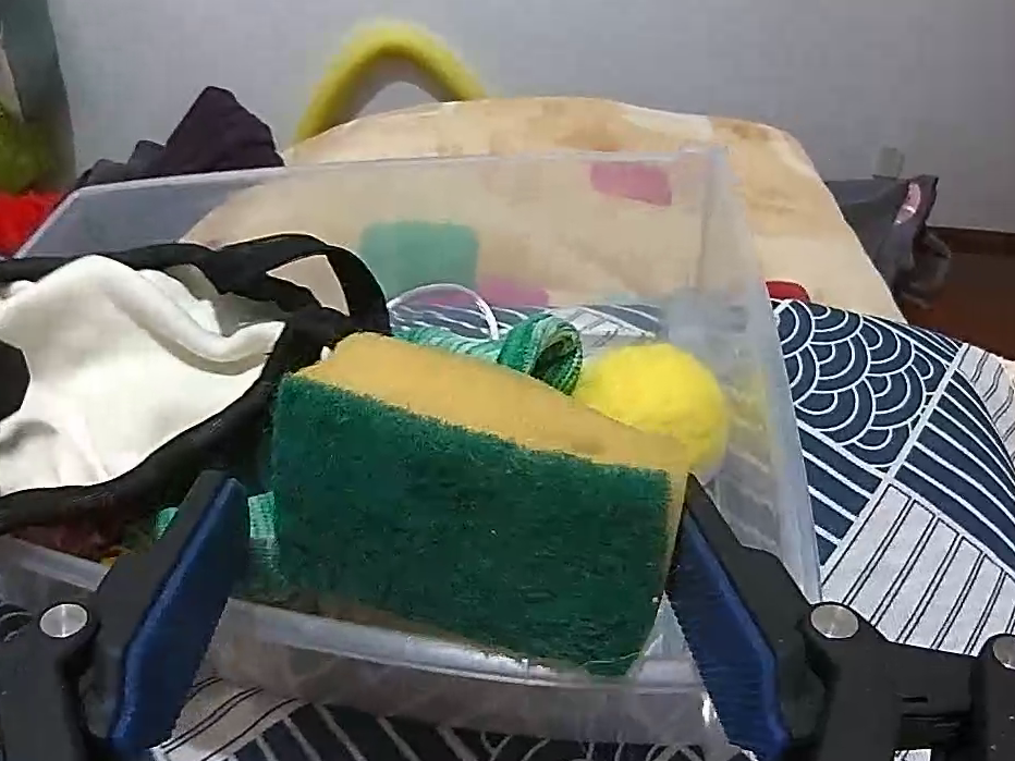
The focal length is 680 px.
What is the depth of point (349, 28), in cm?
140.4
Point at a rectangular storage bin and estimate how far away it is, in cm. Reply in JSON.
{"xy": [640, 248], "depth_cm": 21.8}
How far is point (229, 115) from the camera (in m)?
0.821
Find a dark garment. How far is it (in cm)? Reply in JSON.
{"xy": [218, 135], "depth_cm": 80.5}
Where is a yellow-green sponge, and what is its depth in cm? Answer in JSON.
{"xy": [448, 493], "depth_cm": 10.0}
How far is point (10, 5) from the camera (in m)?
1.258
